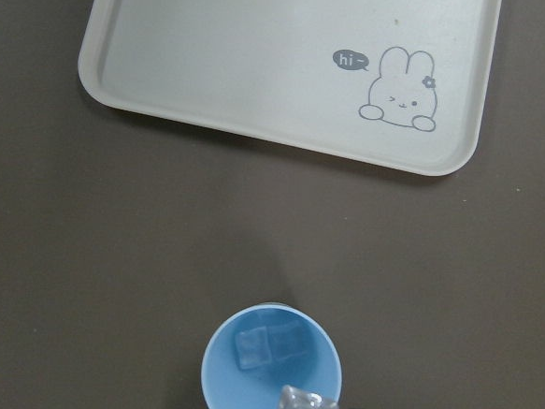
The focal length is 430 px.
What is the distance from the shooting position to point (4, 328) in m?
0.319

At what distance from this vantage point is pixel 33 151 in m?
0.331

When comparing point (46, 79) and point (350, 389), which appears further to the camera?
point (46, 79)

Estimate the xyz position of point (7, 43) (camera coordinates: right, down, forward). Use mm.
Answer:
(-210, -127, 339)

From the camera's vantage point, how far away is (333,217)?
327 millimetres

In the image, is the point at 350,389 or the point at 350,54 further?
the point at 350,54

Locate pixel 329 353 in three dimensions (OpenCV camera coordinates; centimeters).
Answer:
(3.3, 8.6, 25.1)

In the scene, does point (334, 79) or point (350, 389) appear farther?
point (334, 79)

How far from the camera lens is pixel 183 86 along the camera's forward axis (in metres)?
0.335

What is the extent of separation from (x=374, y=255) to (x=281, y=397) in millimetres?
170

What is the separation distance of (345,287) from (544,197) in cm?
16.7

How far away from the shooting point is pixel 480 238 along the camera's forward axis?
32.5 centimetres

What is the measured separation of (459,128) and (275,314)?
197 mm

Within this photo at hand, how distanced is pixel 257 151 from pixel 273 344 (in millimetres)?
142

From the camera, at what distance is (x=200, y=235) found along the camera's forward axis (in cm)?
32.5

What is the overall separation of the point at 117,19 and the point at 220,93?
0.102 m

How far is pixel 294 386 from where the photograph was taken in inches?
11.68

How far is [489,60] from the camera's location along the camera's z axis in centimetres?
33.3

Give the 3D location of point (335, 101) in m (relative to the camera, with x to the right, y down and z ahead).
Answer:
(0.048, -0.080, 0.333)

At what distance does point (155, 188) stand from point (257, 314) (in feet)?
0.399

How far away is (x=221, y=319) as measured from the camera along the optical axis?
0.320 m
